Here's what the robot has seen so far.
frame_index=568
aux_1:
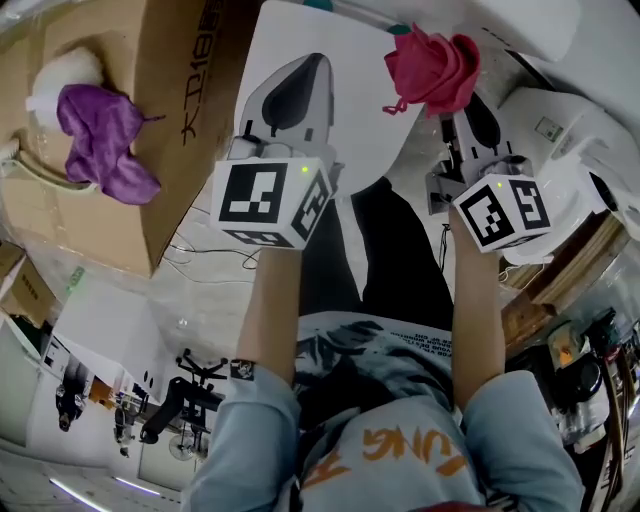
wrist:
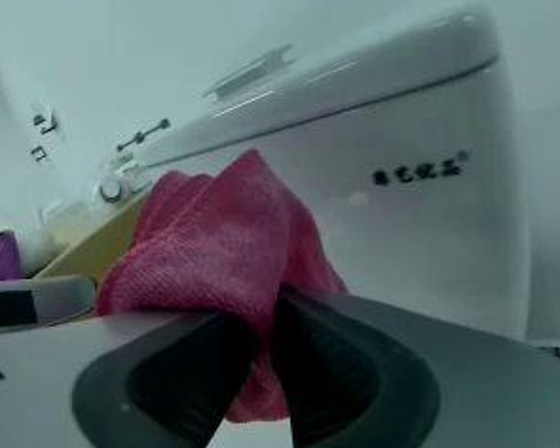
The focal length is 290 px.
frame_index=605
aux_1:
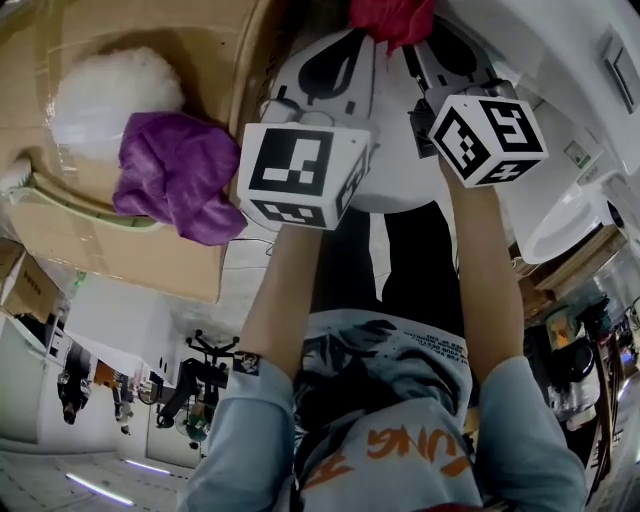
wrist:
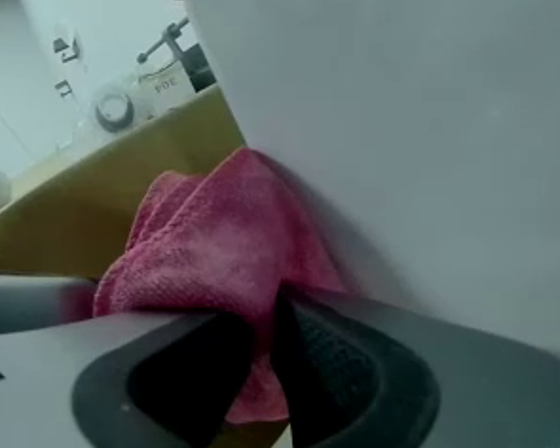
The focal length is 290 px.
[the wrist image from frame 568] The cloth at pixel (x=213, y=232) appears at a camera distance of 9 centimeters.
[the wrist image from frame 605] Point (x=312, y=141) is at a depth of 8 centimeters.
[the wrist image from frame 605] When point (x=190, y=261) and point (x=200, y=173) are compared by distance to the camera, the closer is point (x=190, y=261).
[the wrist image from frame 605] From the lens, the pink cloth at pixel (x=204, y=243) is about 8 centimeters away.
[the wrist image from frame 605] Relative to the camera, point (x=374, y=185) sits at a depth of 8 centimeters.
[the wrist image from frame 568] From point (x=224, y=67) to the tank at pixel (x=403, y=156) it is 39 centimeters.
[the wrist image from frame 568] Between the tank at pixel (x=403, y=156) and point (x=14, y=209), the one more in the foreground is the tank at pixel (x=403, y=156).
